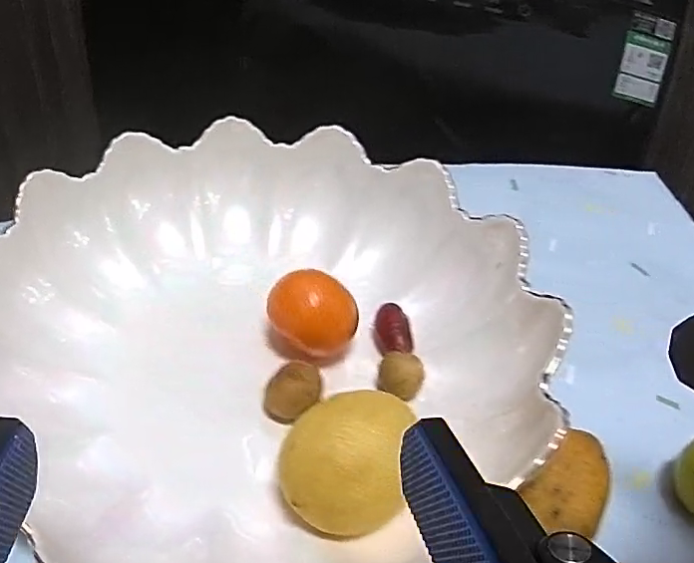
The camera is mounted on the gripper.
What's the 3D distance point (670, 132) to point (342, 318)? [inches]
16.7 in
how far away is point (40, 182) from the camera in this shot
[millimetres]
294 mm
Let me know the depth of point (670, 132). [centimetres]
51.8 cm
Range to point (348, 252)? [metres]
0.357 m
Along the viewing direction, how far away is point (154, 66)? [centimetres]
58.9 cm
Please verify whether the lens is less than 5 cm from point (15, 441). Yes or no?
no
